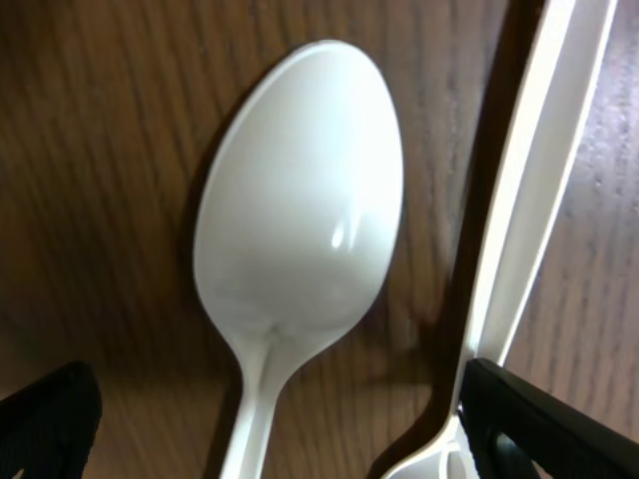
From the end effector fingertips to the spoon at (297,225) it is 39 millimeters.
